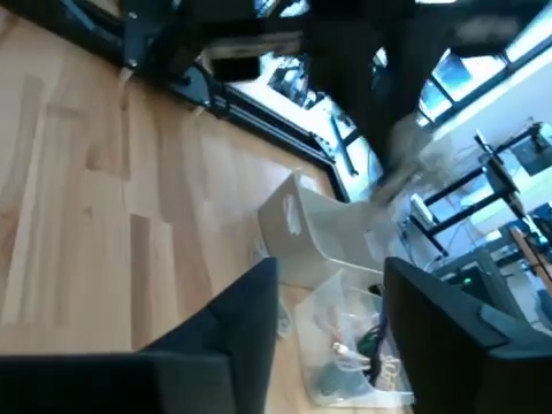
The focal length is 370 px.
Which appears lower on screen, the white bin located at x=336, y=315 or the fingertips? the white bin located at x=336, y=315
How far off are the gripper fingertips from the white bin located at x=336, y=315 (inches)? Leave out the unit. 12.5
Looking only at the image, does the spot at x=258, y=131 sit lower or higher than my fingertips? higher
